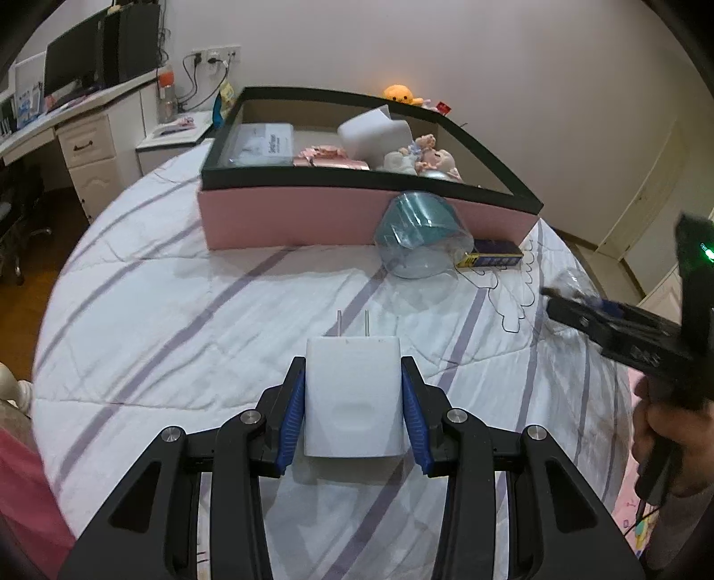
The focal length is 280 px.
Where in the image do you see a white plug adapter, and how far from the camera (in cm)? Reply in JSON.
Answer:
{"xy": [352, 396], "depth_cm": 9.9}

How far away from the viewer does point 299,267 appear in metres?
0.17

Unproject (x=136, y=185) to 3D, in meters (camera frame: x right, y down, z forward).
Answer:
(-0.206, -0.104, 0.190)

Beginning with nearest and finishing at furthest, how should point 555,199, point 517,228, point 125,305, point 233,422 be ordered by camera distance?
point 233,422
point 125,305
point 517,228
point 555,199

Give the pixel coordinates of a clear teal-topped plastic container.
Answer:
(414, 236)

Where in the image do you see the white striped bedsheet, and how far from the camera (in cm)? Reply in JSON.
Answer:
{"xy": [178, 321], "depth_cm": 12.7}

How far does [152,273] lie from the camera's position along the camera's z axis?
14.0 centimetres

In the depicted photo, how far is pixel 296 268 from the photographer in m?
0.17

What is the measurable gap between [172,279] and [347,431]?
0.13 metres

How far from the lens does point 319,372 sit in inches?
4.14

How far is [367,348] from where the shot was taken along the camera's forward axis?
4.39 inches

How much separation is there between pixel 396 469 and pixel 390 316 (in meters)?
0.09

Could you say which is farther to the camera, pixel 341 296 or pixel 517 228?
pixel 517 228

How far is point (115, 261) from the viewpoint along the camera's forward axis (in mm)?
137

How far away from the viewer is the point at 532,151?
4.368 ft

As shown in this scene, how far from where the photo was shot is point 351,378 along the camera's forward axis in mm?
103

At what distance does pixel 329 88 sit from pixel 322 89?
3.407 ft

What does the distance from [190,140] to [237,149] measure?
93.3cm

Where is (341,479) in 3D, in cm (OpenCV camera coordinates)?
(-0.4, 8.1, 10.0)

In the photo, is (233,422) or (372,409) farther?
(372,409)
